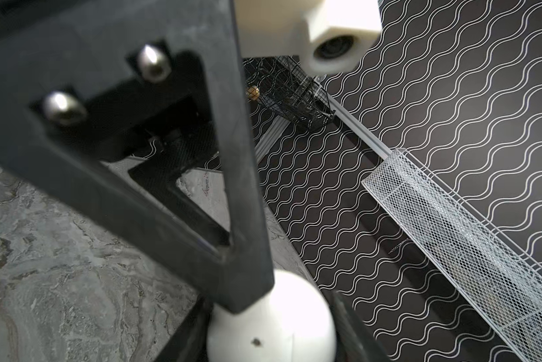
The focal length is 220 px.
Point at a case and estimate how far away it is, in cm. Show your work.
Location: (284, 330)
Edges: (209, 326), (334, 326)
Size in pixels = 334 - 209 = 125 px
Real size ≈ 4.5 cm
Depth = focal length × real size / size in pixels = 220 × 4.5 / 125 = 7.9 cm
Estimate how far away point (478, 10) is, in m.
0.553
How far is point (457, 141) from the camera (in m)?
0.551
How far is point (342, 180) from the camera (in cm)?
71.1
